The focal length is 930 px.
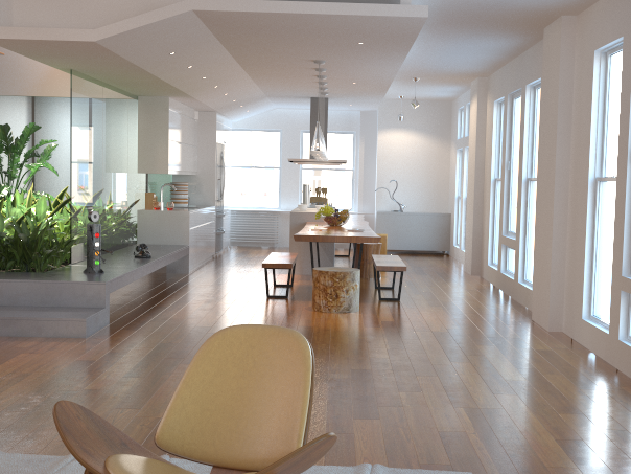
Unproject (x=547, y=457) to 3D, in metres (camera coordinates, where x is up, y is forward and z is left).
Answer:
(-1.03, 4.27, -1.09)

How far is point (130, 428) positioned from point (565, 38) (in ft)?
16.8

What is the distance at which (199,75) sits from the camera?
34.1 feet

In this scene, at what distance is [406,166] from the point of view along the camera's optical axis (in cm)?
1651

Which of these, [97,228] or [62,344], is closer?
[62,344]

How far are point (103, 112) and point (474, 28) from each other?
4.22 metres

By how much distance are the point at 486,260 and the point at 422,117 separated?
492 cm

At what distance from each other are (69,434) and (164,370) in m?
3.21

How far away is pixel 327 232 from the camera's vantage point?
9858 mm

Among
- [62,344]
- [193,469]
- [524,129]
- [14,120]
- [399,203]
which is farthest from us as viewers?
[399,203]

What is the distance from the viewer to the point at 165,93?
11.6 meters

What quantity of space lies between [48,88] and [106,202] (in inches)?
114

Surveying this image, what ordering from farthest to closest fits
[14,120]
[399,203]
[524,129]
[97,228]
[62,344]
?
[399,203] → [14,120] → [524,129] → [97,228] → [62,344]

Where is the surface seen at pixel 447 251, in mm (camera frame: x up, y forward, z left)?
(-263, 16517, -2372)

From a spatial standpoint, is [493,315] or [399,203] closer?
[493,315]

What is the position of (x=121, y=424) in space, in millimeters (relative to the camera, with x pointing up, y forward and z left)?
(-953, 4751, 984)

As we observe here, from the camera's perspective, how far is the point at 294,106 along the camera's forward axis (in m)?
16.3

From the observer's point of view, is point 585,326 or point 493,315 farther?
point 493,315

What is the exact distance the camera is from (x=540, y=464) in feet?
13.7

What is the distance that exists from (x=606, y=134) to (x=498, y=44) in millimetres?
2653

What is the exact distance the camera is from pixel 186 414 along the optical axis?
3235 mm

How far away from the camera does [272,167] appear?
56.4 ft

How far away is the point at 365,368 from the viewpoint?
6244 mm
